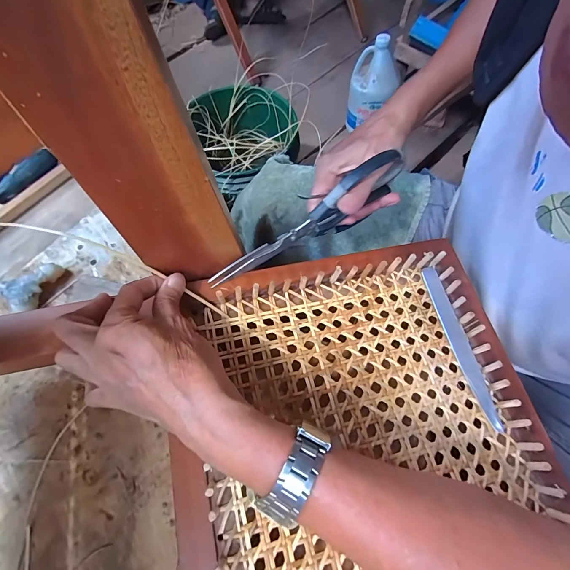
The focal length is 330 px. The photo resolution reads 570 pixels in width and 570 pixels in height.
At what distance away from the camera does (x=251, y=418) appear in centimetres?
19.1

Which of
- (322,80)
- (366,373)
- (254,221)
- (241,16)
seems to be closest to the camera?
(366,373)

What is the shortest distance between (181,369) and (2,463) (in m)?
0.263

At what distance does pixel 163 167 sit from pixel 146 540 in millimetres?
309

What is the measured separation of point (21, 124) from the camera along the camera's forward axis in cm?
14.5

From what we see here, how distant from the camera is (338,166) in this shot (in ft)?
1.041

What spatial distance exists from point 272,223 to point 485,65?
289 mm

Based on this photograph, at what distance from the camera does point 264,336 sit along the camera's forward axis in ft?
0.942

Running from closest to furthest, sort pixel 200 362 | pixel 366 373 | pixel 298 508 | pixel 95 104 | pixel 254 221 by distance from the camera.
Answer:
pixel 95 104 → pixel 298 508 → pixel 200 362 → pixel 366 373 → pixel 254 221

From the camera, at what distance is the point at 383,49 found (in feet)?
3.186

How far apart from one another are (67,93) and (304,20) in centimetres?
196.8

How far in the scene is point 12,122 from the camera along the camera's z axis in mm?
143

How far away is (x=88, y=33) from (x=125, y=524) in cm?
35.3

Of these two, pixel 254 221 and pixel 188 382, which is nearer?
pixel 188 382

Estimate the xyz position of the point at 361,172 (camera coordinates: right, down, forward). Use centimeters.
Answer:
(6.5, -9.7, 28.3)

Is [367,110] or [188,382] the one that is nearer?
[188,382]

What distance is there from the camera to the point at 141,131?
0.163 metres

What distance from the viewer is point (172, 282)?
0.897 feet

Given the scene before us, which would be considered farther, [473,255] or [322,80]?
[322,80]

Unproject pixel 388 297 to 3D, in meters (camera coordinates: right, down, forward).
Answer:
(0.098, 0.012, 0.312)

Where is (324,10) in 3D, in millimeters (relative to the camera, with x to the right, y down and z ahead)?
(203, -1395, 1673)

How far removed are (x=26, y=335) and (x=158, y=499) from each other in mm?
183

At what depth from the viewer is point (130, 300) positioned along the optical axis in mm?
241
